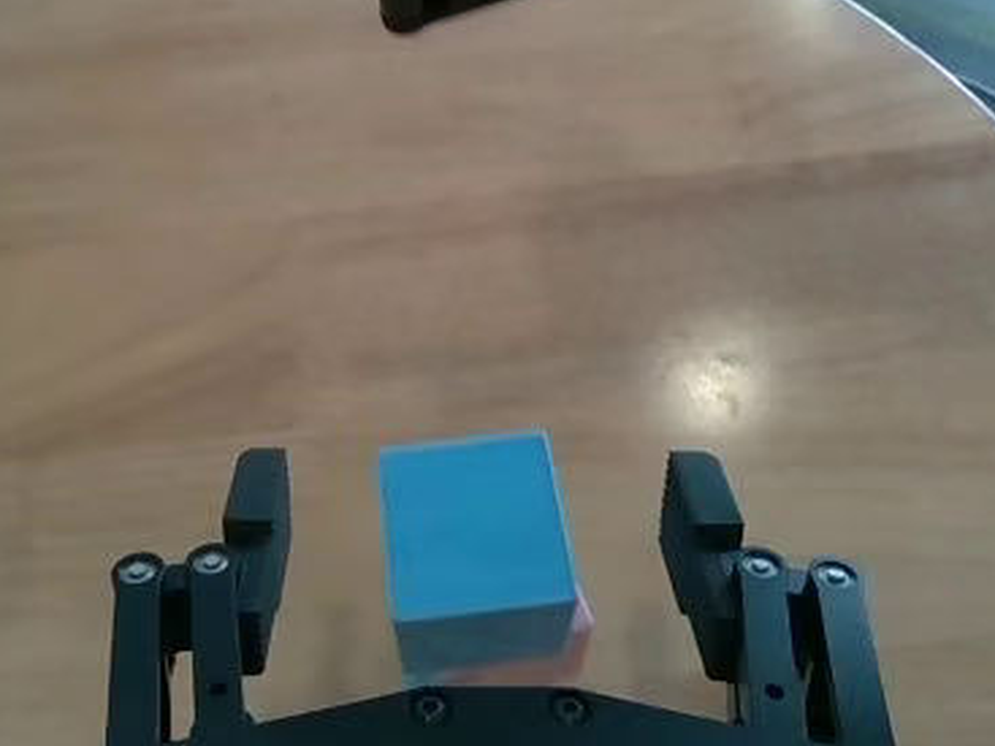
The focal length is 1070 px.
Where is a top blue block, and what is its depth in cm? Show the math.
Location: (473, 516)
Opposite edges: (387, 535), (565, 519)
Size in pixels = √((565 − 387)² + (535 − 519)²) = 179 px
Actual size ≈ 2.9 cm
Depth = focal length × actual size ÷ size in pixels = 1070 × 2.9 ÷ 179 = 17.3 cm
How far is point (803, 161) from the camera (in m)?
0.342
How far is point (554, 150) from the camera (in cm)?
35.3
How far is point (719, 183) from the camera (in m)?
0.338
